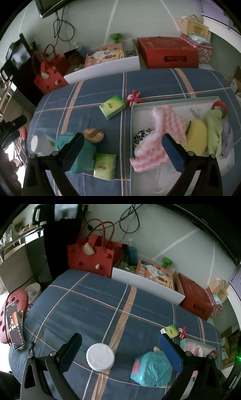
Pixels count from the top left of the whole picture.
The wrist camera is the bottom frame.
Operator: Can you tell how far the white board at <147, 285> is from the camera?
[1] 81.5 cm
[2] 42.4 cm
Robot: 2
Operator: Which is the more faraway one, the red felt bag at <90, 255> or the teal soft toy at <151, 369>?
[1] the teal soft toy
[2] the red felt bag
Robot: 2
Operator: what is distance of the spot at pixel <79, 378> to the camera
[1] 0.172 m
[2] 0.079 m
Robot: 1
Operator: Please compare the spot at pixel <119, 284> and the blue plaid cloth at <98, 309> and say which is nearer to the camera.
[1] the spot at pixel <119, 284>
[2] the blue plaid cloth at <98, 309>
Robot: 2
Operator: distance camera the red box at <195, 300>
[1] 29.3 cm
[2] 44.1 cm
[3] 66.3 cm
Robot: 2
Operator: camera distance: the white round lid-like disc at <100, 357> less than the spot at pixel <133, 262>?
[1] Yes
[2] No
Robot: 1
